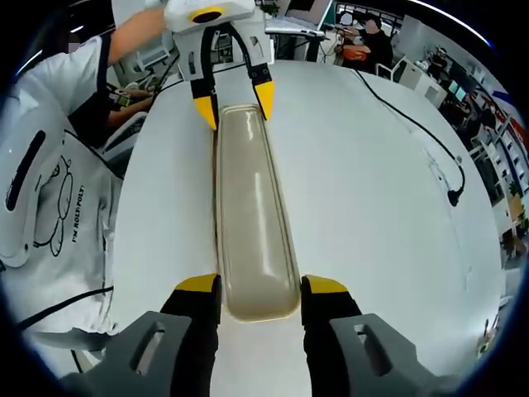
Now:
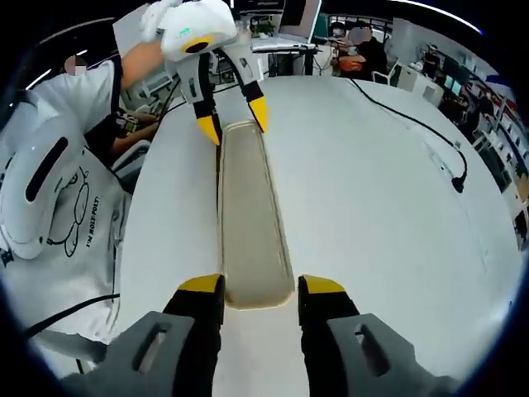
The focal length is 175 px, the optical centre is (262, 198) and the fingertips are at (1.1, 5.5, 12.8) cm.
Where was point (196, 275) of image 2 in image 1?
[193, 274]
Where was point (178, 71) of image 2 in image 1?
[178, 44]
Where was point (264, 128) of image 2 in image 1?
[267, 115]
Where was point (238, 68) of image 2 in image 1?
[247, 47]
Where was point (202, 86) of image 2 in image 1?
[203, 62]
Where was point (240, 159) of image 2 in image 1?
[238, 145]
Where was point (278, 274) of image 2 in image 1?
[282, 282]
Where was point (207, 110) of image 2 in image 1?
[206, 90]
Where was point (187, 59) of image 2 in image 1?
[190, 31]
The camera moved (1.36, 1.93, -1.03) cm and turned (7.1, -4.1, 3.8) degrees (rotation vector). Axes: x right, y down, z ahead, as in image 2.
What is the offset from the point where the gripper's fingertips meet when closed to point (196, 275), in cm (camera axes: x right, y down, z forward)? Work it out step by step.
Same point in image 1: (193, 274)
Lens distortion: significant, but it mostly cancels in the depth
With the camera's turn undone = (193, 274) rotated by (-7.1, 4.1, -3.8) degrees = (209, 303)
Shift in y = 303 - 275 = 28 px
Pixels from centre = 303 - 198 = 105 px
Depth = (focal length * move down - pixels from centre * move ahead) / shift = (175 * 1.93 - 105 * (-1.03)) / 28 = (337.75 - (-108.15)) / 28 = 445.9 / 28 = 15.9 cm
Right of the camera ~ -6.8 cm
Down from the camera ~ 7.9 cm
From the fingertips = (right, down, depth) - fingertips = (-6.8, 7.9, 15.9) - (1.1, 5.5, 12.8) = (-7.9, 2.4, 3.1) cm
Between the fingers? no
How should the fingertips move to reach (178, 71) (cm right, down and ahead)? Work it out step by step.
Same point in image 1: (178, 44)
Lens distortion: too large to triangulate
Depth ~ 15.2 cm
Right of the camera ~ -10.0 cm
Down from the camera ~ -15.3 cm
From the fingertips = (right, down, depth) - fingertips = (-10.0, -15.3, 15.2) - (1.1, 5.5, 12.8) = (-11.1, -20.8, 2.4) cm
Between the fingers? no
